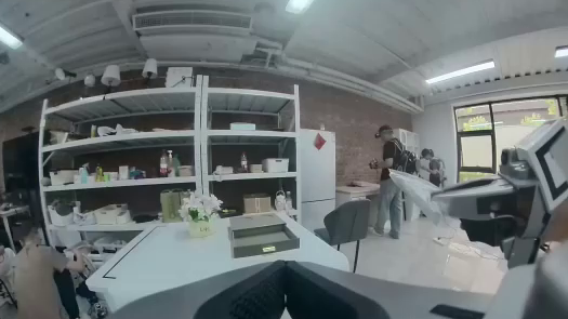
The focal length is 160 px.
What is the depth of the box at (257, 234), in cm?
68.9
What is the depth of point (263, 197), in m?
1.734
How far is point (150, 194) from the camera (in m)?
1.789
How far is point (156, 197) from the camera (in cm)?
182.2
